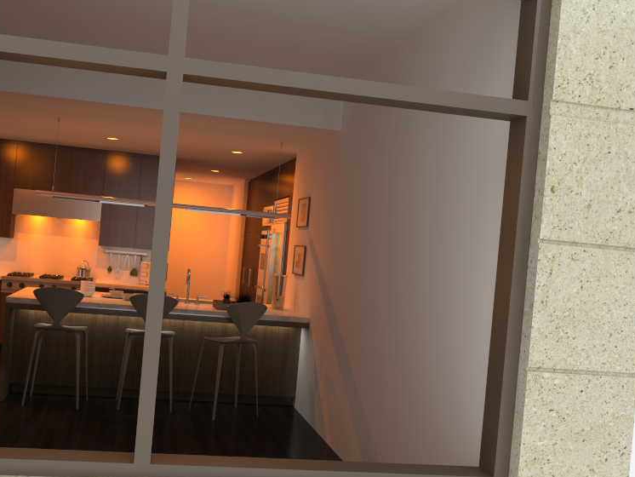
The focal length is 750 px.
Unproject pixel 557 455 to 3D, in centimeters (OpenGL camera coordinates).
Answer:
(101, -91, -321)

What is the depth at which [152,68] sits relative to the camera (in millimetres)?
2923

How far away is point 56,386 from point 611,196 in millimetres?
5400

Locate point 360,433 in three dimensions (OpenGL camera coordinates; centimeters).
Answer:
(30, -136, -526)

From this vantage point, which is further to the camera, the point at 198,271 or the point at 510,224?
the point at 198,271

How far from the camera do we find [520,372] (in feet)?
10.6

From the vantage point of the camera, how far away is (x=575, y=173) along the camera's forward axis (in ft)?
10.6

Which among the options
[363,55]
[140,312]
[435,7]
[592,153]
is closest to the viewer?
[592,153]

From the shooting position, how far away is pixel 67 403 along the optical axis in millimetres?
6580

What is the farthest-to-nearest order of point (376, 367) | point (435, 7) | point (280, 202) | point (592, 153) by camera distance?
point (280, 202) → point (376, 367) → point (435, 7) → point (592, 153)

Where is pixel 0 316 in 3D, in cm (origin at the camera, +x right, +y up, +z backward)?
(-381, -93, -887)

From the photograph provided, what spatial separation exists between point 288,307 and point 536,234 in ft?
16.6

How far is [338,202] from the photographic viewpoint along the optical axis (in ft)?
21.0

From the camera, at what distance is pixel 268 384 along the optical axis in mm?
7266

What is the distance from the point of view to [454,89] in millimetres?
4220

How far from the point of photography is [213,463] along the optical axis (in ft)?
9.89

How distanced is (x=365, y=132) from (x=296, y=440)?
2514mm

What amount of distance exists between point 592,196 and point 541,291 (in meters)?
0.46

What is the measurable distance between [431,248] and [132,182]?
6086 mm

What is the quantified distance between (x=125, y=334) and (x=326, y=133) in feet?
8.60

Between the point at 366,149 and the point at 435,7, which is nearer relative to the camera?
the point at 435,7

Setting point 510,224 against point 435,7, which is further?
point 435,7

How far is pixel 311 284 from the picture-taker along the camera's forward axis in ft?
23.2
